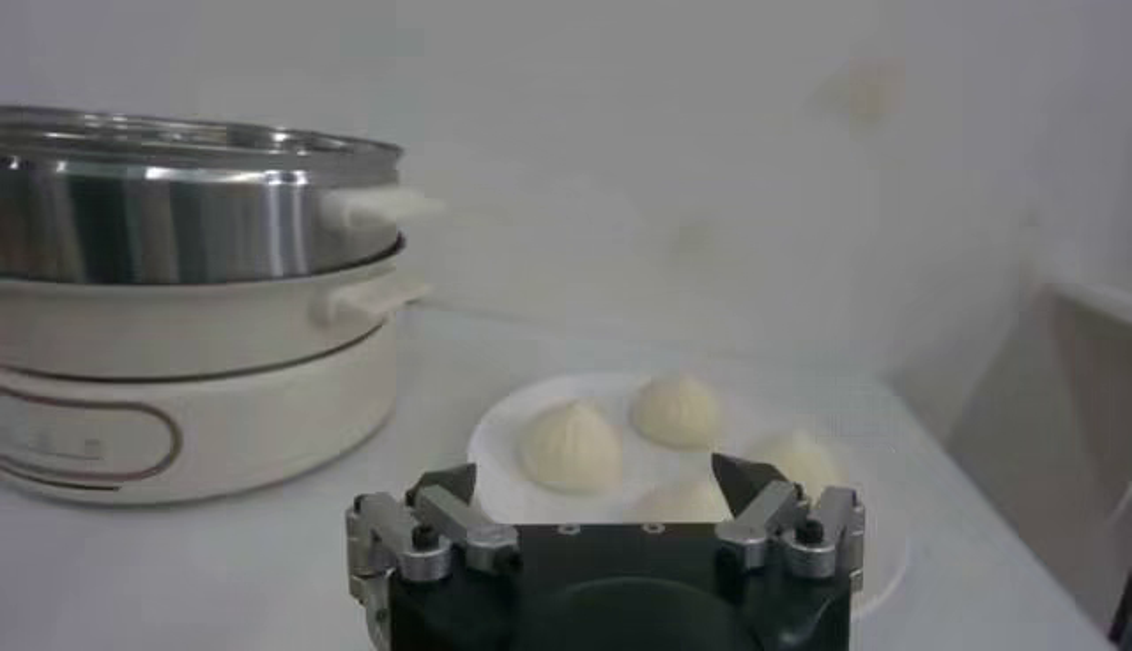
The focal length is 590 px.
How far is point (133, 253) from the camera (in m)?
0.30
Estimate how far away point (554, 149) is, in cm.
69.0
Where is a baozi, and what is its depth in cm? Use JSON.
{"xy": [573, 446], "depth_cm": 44.2}
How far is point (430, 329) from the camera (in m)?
0.70
